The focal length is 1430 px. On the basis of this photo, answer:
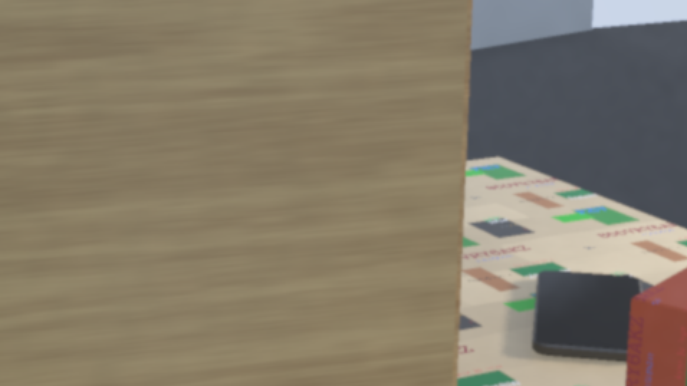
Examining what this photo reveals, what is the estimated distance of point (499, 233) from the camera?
1.18 meters

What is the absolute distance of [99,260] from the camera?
419mm

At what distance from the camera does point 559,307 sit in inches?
38.96

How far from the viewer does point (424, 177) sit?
0.45 meters

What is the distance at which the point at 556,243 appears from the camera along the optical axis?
1.16m

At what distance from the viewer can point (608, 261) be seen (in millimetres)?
1115

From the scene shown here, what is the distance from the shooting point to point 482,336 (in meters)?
0.96

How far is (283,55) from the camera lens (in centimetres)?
42.2
